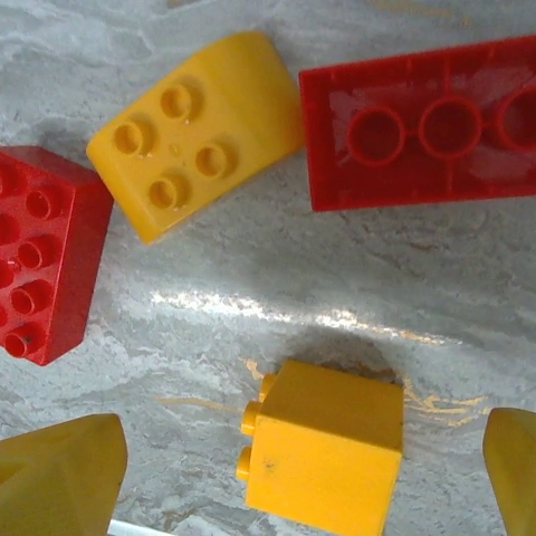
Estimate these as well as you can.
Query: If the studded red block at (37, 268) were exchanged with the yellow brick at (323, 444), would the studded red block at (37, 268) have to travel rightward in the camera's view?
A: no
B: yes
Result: B
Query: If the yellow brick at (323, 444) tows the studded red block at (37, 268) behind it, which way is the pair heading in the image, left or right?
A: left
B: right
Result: B
